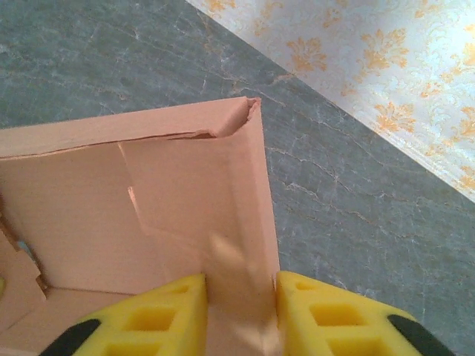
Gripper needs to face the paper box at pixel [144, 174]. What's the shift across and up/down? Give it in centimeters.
3.1 cm left and 3.2 cm up

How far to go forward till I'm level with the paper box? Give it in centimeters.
1.5 cm

